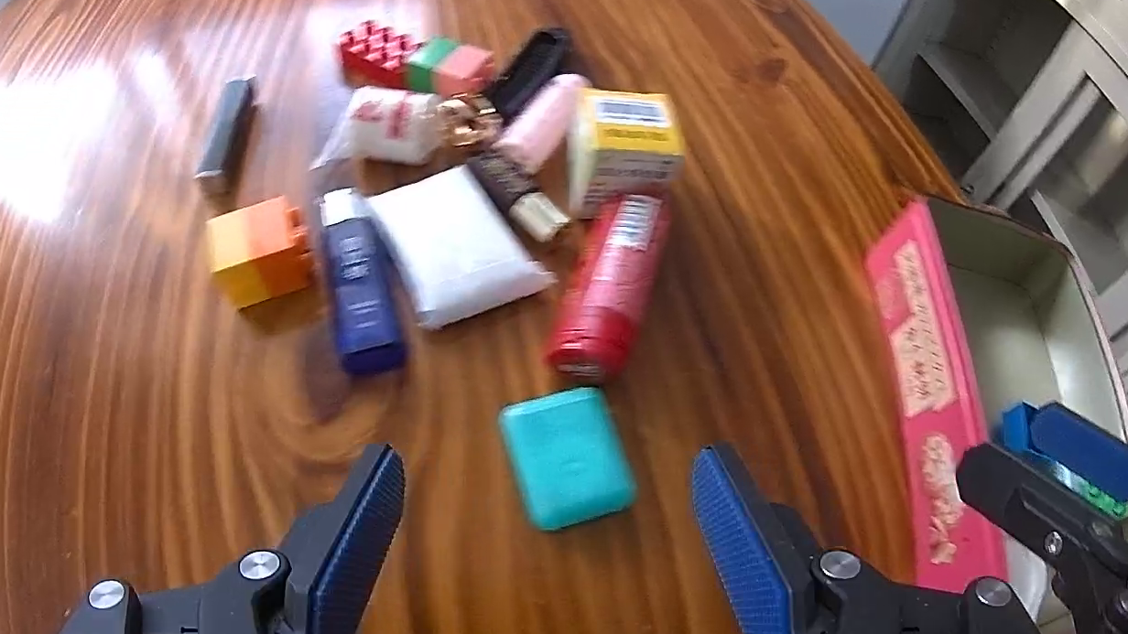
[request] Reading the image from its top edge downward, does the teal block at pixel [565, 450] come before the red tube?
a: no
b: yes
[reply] a
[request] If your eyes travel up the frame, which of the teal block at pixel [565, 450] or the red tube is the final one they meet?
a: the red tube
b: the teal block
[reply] a
